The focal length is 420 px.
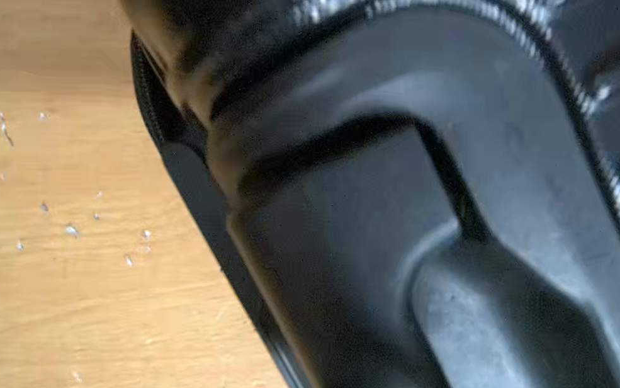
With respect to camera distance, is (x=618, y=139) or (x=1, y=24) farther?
(x=1, y=24)

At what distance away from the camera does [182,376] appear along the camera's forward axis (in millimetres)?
263

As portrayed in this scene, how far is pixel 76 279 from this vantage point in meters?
0.261

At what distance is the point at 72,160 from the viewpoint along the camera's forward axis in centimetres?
26.4

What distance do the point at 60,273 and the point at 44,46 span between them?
118mm

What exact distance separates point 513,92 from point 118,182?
0.243 meters

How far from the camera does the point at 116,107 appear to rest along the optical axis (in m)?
0.269

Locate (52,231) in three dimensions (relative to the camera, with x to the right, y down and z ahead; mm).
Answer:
(-136, 19, 262)

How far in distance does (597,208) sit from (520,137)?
0.021 meters

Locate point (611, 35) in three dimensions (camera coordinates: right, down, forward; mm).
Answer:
(58, -29, 72)

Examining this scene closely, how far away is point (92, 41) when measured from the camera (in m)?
0.269

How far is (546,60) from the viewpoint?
70mm

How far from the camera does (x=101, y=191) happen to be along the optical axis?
265 millimetres

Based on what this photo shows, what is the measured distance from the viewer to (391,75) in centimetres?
6.7

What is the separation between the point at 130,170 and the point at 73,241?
0.046 m

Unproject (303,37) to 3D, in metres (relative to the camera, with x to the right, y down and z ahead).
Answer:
(0.000, -0.023, 0.067)

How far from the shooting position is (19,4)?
26.7 cm

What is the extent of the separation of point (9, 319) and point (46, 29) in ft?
0.488

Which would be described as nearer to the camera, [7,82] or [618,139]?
[618,139]

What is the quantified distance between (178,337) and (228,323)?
0.028 metres
